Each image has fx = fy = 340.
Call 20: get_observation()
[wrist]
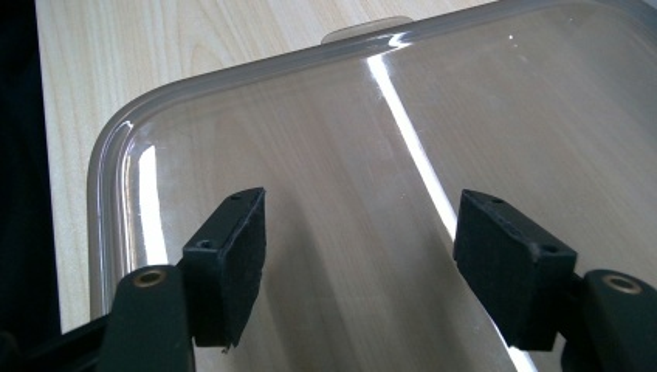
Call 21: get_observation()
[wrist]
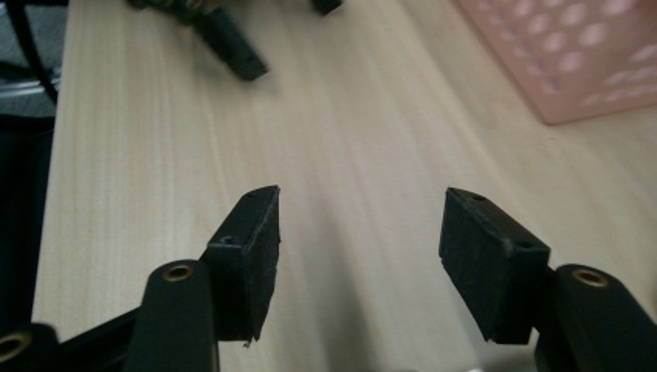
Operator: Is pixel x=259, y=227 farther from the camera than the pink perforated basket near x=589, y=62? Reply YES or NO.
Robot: NO
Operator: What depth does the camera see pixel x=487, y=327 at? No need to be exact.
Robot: 77 millimeters
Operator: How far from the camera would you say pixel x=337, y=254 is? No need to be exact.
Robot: 156 millimeters
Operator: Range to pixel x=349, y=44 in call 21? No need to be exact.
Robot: 225 millimeters
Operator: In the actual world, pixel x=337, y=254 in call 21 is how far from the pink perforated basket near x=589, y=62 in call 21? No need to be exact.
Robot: 150 millimeters
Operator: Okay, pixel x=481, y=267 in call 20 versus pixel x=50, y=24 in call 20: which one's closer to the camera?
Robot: pixel x=481, y=267 in call 20
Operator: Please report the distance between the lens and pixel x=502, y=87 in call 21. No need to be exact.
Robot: 210 millimeters
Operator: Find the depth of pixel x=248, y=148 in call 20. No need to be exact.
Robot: 134 millimeters
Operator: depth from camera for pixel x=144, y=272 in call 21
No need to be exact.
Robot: 149 millimeters
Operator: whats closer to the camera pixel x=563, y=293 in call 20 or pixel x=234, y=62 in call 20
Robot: pixel x=563, y=293 in call 20
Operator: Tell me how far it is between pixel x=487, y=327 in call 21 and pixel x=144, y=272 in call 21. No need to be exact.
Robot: 139 millimeters
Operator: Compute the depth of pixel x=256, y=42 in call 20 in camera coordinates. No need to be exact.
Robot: 157 millimeters
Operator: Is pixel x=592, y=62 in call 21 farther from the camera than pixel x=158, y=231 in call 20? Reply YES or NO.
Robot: YES
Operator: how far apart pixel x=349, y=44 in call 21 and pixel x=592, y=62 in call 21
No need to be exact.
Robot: 135 millimeters
